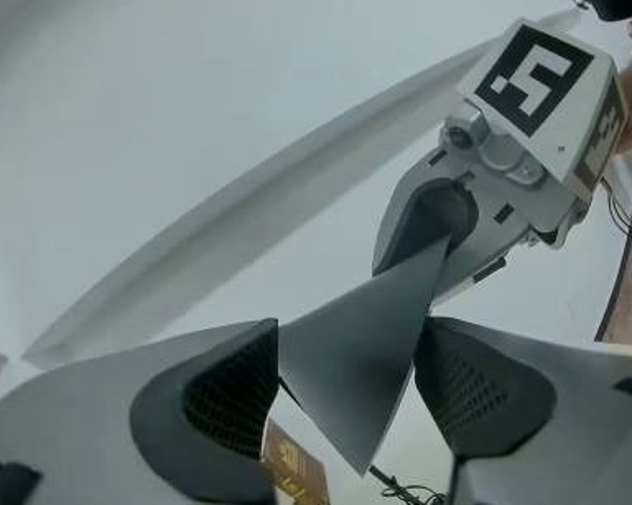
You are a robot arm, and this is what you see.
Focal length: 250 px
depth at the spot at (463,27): 0.604 meters
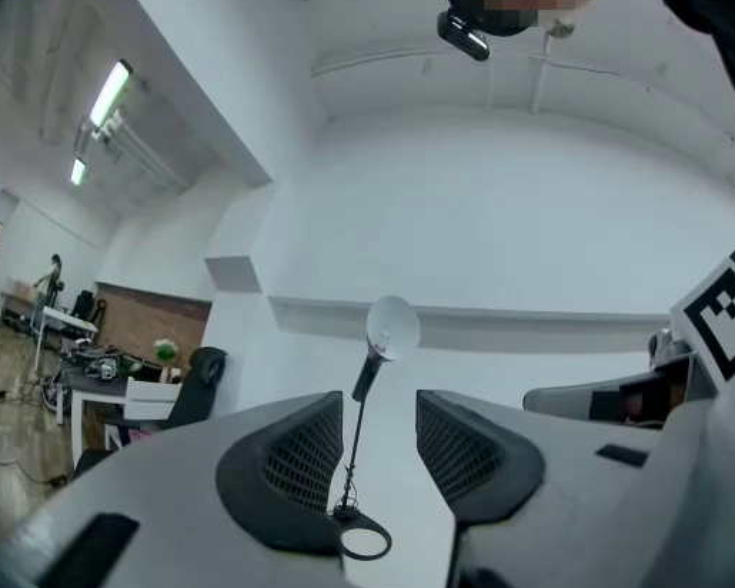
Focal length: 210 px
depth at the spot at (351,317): 1.080 meters
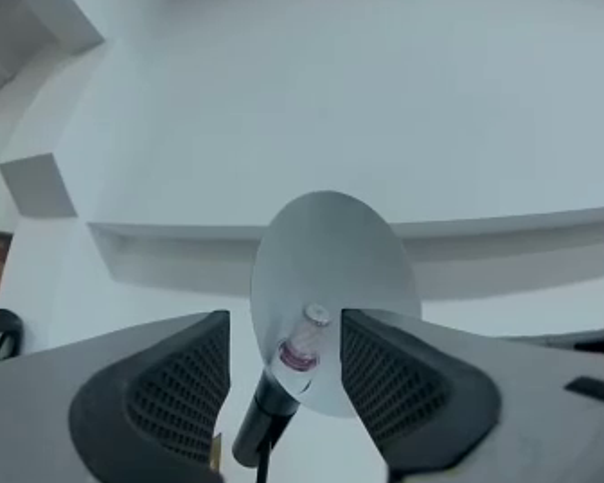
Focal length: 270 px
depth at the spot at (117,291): 0.785 meters
